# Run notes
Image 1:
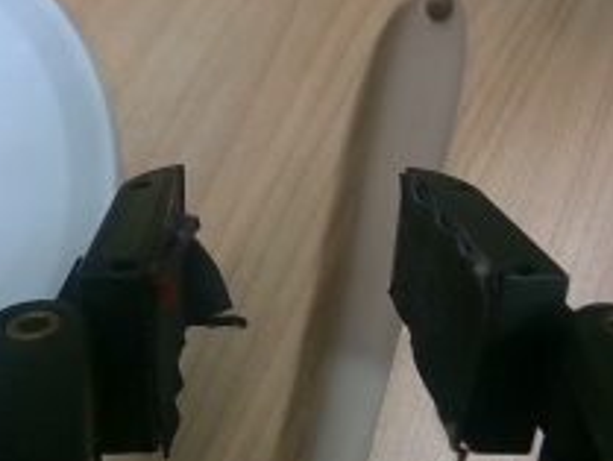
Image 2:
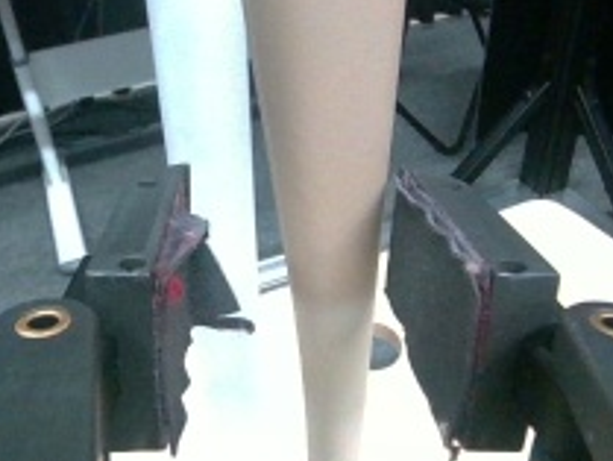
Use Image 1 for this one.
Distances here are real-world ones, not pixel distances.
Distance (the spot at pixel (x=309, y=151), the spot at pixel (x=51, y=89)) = 7.6 cm.
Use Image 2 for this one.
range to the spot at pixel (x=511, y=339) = 8.0 cm.
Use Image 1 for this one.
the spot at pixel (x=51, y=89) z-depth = 17.1 cm.
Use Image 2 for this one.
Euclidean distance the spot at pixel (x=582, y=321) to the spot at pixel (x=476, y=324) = 1.1 cm.
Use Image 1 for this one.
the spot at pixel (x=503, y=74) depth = 20.3 cm.
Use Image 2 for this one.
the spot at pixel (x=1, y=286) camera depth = 136.2 cm.
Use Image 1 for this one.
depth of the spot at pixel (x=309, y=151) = 18.7 cm.
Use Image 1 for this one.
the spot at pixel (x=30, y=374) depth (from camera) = 6.2 cm.
